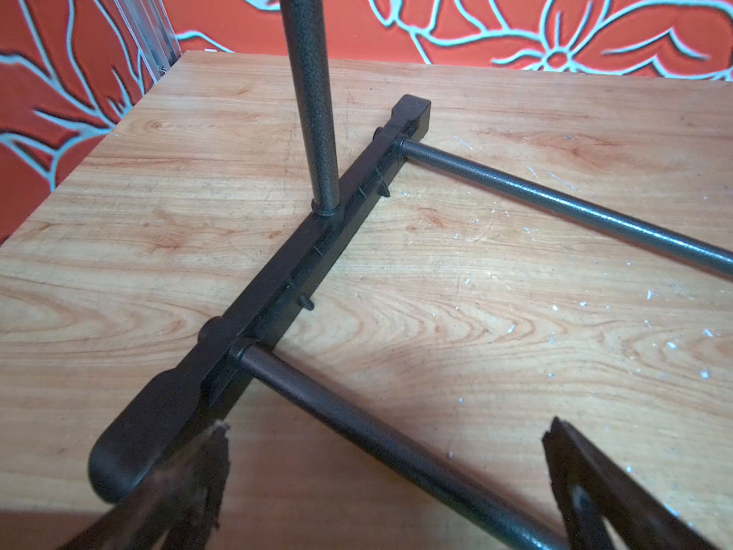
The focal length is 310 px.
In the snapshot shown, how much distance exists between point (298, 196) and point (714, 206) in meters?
0.328

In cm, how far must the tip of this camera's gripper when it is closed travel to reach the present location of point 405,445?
4.0

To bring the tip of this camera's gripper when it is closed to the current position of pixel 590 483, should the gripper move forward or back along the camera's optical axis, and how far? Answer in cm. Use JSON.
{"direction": "back", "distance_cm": 2.5}

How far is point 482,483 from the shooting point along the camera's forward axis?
138 millimetres

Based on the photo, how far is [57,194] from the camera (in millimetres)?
241

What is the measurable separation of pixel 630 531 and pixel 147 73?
52.7cm

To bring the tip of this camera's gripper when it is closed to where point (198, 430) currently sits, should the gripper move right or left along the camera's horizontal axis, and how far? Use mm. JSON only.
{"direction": "left", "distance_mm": 75}

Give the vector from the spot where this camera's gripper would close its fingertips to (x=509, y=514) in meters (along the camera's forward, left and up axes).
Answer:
(0.019, -0.050, -0.036)

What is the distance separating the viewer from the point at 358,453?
0.146 m

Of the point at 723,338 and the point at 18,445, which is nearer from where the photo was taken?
the point at 18,445

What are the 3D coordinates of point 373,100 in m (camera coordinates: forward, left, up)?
(0.319, -0.007, 0.172)

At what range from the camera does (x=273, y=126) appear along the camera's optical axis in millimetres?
294

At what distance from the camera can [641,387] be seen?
160mm

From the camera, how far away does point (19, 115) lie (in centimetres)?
26.7

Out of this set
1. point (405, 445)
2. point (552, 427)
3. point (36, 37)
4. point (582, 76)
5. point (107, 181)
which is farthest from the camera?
point (582, 76)

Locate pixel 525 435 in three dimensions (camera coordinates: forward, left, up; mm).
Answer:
(148, -77, -72)

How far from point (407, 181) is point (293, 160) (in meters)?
0.099

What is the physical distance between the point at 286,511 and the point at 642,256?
0.258 metres

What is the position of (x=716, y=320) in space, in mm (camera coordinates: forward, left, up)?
(181, -212, -26)

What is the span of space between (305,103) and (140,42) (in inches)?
14.56

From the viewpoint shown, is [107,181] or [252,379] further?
[107,181]

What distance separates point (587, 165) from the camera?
26.2cm

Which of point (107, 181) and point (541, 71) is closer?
point (107, 181)

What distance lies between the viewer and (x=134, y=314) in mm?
185

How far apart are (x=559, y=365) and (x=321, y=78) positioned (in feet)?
0.597

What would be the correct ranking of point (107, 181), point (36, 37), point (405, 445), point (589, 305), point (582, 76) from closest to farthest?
point (405, 445) → point (589, 305) → point (107, 181) → point (36, 37) → point (582, 76)

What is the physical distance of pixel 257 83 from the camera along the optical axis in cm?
33.8
